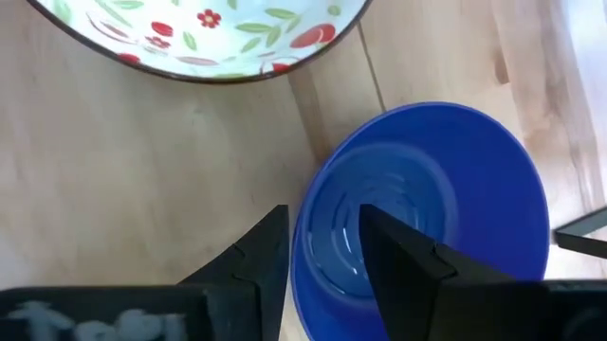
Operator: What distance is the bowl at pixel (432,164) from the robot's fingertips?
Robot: 8.1 centimetres
